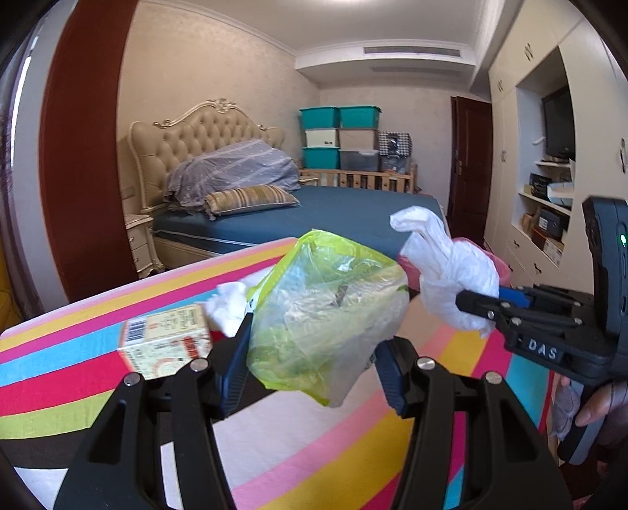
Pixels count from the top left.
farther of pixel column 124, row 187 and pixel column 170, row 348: pixel column 124, row 187
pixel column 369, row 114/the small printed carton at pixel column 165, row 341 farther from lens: pixel column 369, row 114
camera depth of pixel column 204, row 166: 1.5 m
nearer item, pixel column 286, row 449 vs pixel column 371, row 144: pixel column 286, row 449
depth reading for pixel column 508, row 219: 1.7 m
